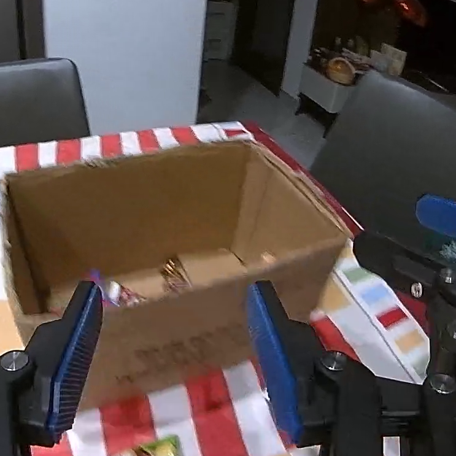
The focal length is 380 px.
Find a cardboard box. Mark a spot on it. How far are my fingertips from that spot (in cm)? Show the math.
Where the fingertips would meet: pixel (173, 292), depth ≈ 13.1 cm
Cardboard box: pixel (224, 207), depth ≈ 39.1 cm
Ahead = object depth - fingertip depth = 39.1 - 13.1 = 26.0 cm
Right of the fingertips ≈ 5.3 cm
Down from the fingertips ≈ -2.1 cm
Distance = √(ahead² + right² + down²) = √(26.0² + 5.3² + (-2.1)²) = 26.6 cm
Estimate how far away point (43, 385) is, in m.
0.073
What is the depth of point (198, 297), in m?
0.214
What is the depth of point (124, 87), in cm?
140.8
